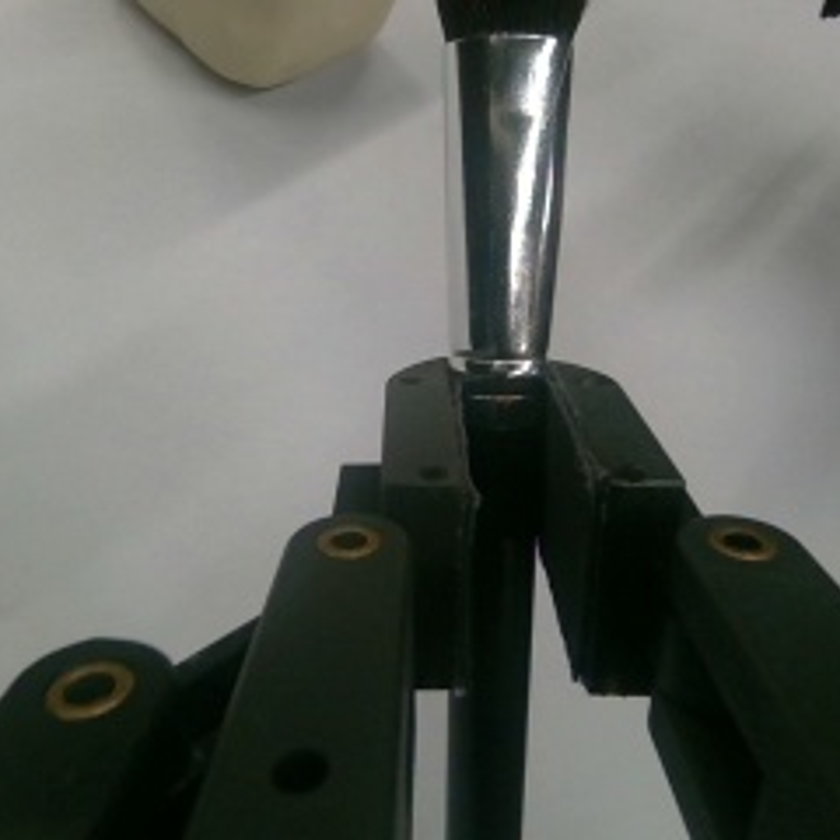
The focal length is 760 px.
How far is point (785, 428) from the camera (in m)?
0.283
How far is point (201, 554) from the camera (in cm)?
18.3
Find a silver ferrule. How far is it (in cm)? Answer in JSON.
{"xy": [505, 68], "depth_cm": 7.7}
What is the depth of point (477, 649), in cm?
9.7
